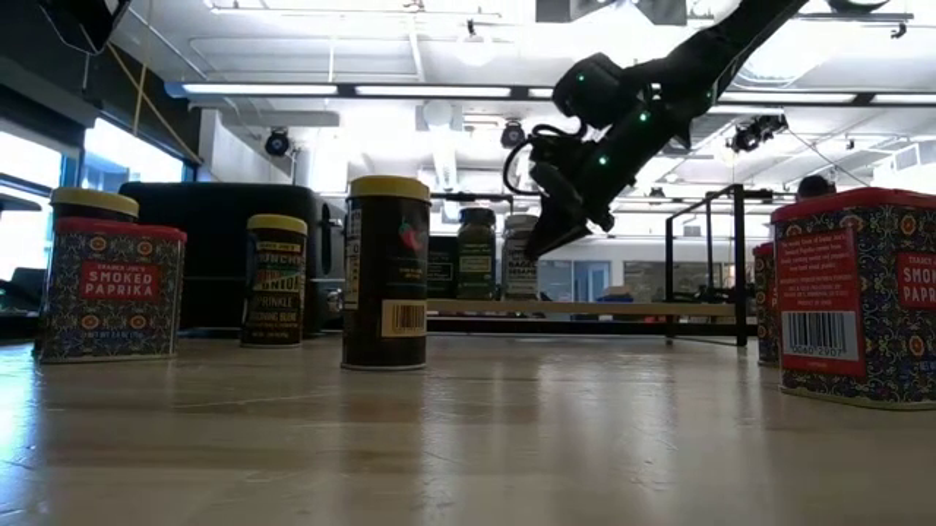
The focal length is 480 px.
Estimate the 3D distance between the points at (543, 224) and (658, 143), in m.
0.146
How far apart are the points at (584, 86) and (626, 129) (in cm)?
6.9
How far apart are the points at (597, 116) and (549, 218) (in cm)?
12.4
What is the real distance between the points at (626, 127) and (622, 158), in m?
0.032
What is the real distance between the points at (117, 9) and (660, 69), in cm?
43.9
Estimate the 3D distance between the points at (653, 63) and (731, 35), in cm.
7.8
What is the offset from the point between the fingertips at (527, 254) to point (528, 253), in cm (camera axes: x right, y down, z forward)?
0.1, -0.2, -1.0
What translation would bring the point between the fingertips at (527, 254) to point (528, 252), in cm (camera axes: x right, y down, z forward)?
0.0, -0.3, -1.0
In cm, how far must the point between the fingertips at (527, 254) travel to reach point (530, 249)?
1.4
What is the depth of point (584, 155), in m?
0.526
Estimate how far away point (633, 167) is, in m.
0.505
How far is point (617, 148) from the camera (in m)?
0.499
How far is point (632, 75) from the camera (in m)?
0.489
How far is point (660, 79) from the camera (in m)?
0.477
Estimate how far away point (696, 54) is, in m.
0.464
